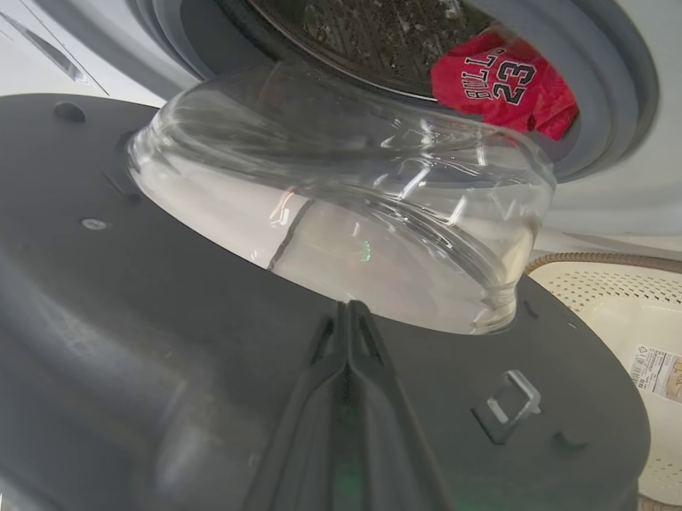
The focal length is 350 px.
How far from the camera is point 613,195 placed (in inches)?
11.41

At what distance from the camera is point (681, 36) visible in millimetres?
145

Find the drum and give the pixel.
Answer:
(379, 35)

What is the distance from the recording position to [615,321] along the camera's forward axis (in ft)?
1.40

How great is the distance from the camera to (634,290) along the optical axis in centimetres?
40.8

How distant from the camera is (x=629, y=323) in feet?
1.41

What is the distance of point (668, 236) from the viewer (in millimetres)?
309

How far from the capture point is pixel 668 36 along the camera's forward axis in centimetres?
14.9
